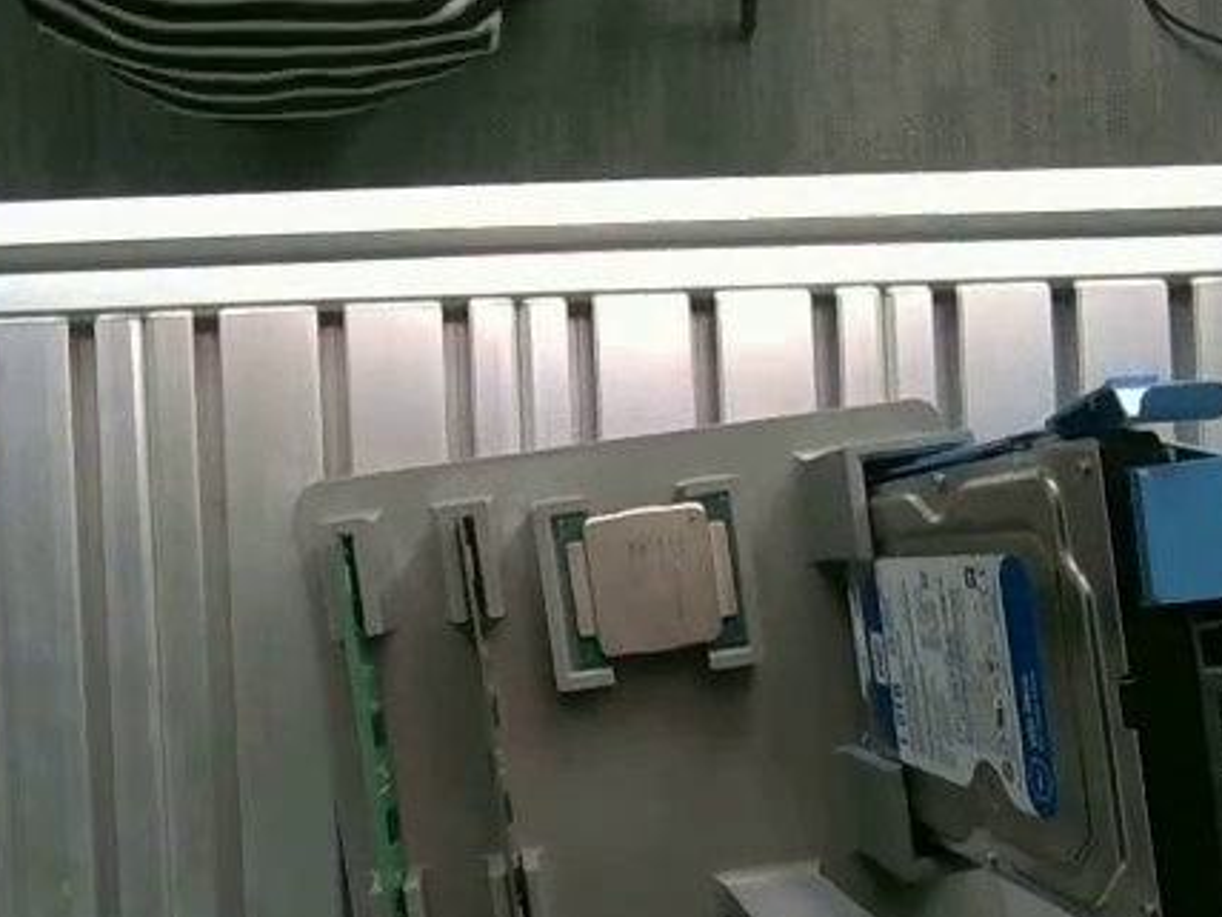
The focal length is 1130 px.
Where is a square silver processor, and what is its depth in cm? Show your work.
Location: (646, 558)
Endpoints: (575, 591), (728, 568)
Size in pixels = sqrt((728 - 575)**2 + (591 - 568)**2) = 155 px
True size ~ 4.7 cm
Depth = focal length * true size / size in pixels = 1130 * 4.7 / 155 = 34.3 cm
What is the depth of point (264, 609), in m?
0.358
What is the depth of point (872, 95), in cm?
122.2
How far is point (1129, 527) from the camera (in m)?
0.209
